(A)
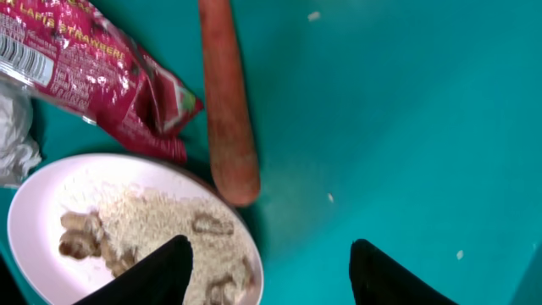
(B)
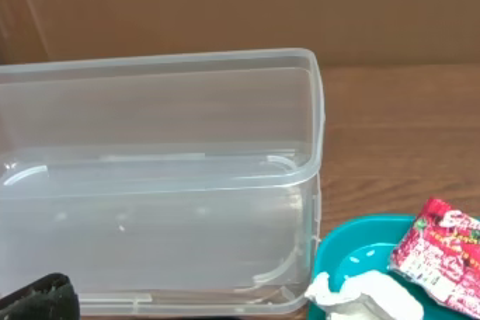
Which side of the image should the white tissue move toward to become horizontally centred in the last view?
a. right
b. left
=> b
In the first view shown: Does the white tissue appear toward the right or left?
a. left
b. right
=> a
